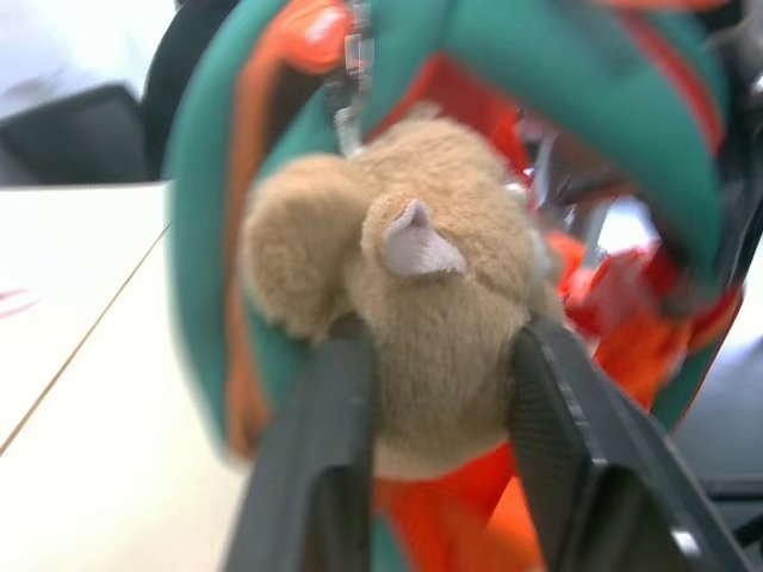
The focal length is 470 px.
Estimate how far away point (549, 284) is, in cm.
9.7
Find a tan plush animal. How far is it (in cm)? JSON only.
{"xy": [407, 235], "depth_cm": 8.0}
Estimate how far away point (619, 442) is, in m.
0.061
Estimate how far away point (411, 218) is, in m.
0.079
